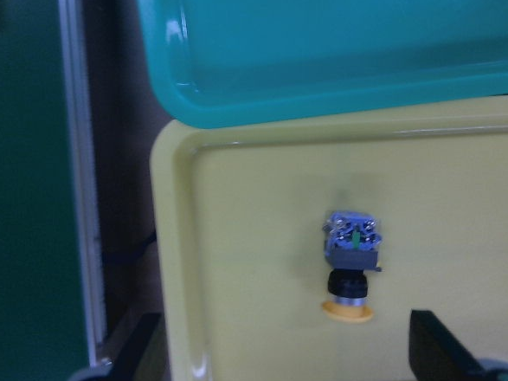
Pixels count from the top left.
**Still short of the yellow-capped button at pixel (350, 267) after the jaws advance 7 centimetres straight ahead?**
yes

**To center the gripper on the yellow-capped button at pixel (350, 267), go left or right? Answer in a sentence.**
Aligning the TCP with the yellow-capped button at pixel (350, 267) requires a shift to the right.

